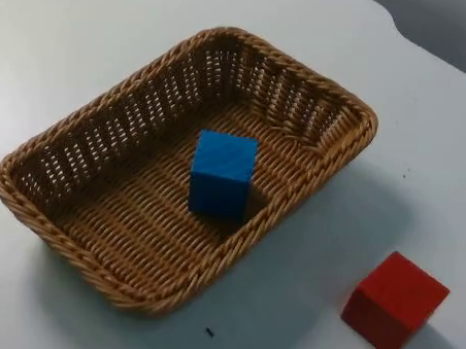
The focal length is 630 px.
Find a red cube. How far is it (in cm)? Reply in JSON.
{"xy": [393, 302], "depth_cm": 45.6}
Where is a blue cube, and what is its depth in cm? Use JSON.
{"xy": [223, 163], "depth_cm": 51.5}
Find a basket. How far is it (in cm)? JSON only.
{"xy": [97, 183], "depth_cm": 57.1}
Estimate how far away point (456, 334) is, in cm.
49.9
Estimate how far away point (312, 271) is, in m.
0.532
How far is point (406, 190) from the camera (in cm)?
58.6
